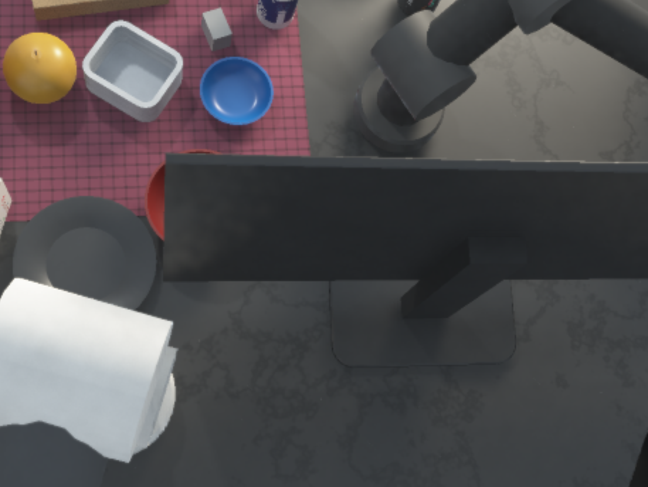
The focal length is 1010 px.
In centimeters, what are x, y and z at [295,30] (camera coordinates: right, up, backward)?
(-3.5, 26.3, -124.3)

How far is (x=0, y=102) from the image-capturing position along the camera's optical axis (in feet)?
3.813

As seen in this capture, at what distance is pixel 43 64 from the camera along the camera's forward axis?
3.632ft

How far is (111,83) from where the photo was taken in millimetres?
1185

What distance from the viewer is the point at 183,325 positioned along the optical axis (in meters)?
1.131

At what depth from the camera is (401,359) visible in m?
1.149

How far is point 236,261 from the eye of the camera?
975mm

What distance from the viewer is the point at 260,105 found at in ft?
3.942

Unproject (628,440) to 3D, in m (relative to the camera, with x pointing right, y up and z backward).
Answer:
(0.361, -0.233, -1.177)

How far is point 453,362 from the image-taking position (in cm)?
115.8

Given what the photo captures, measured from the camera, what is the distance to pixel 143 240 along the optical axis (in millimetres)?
1133
